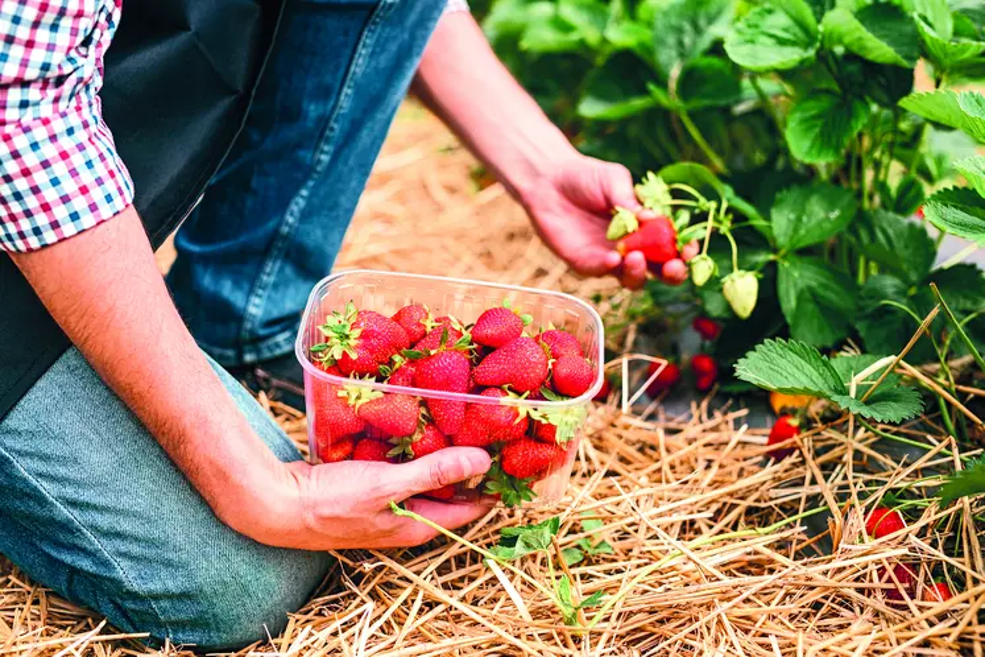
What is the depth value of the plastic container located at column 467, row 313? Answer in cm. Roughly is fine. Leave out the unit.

78

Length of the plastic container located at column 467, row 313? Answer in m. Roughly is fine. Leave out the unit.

0.17

